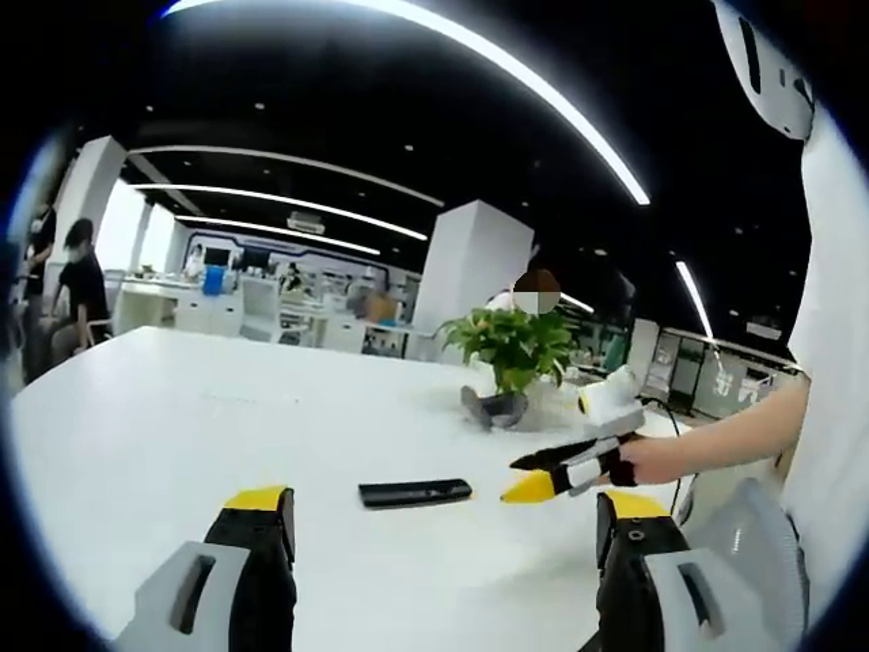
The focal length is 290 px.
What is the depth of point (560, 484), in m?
0.23
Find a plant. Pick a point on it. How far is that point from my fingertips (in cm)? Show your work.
Where the fingertips would meet: at (443, 461), depth: about 12.4 cm
Plant: at (523, 345), depth: about 66.5 cm
Ahead = object depth - fingertip depth = 66.5 - 12.4 = 54.1 cm
Right of the fingertips: about 17.7 cm
Down from the fingertips: about -6.2 cm
Total distance = sqrt(ahead^2 + right^2 + down^2) = sqrt(54.1^2 + 17.7^2 + (-6.2)^2) = 57.3 cm
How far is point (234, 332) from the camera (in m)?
1.81
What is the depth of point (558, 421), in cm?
80.5
